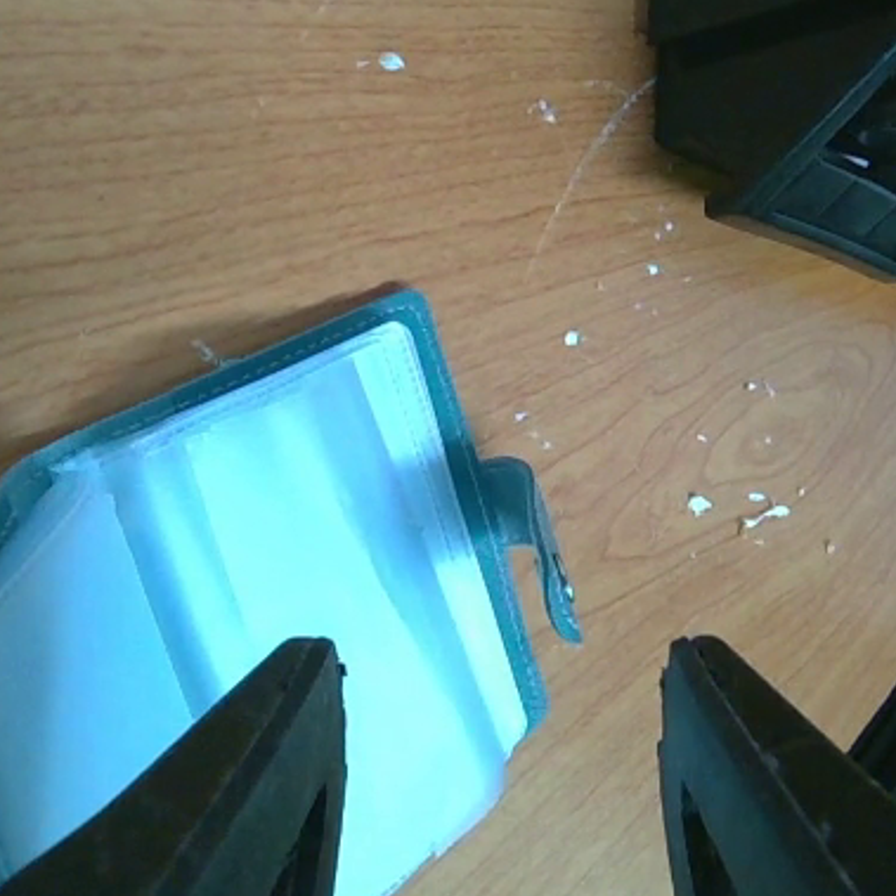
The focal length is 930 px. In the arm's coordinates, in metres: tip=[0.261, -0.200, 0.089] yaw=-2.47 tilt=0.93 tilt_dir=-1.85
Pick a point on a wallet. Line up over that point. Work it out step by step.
Wallet: at (296, 495)
Spot straight below the gripper: (185, 606)
Gap right in the image ~ 0.019 m
Gap up in the image ~ 0.016 m
Image right, in the arm's axes = (cos(yaw), sin(yaw)) = (cos(-2.47), sin(-2.47)) = (-0.783, -0.622)
Image up, in the arm's axes = (-sin(yaw), cos(yaw)) = (0.622, -0.783)
Move = gap right * image right + gap up * image up = 0.019 * (-0.783, -0.622) + 0.016 * (0.622, -0.783) = (-0.005, -0.024) m
Target = tip + move = (0.261, -0.200) + (-0.005, -0.024) = (0.256, -0.224) m
Length of the move = sqrt((-0.005)**2 + (-0.024)**2) = 0.025 m
Lined up before moving (within 0.02 m)? 0.025 >= 0.02, so no
